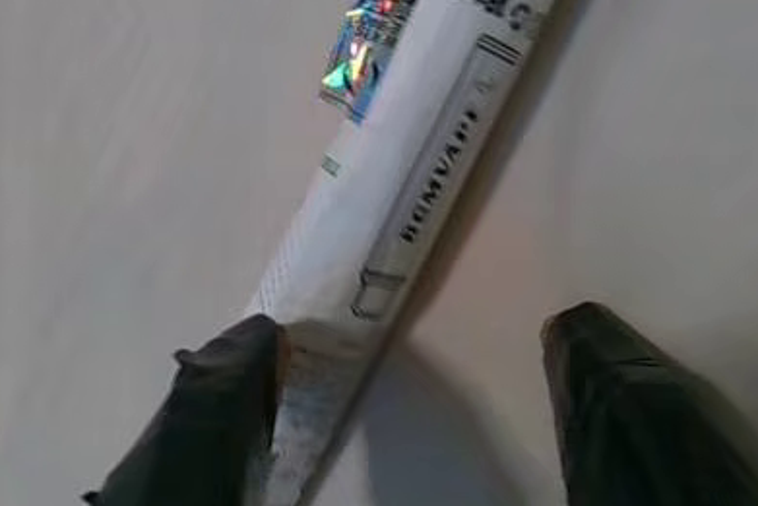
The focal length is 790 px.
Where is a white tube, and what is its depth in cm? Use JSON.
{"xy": [351, 254], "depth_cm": 11.3}
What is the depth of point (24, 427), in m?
0.24
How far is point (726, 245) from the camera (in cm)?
8.8
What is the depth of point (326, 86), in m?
0.12
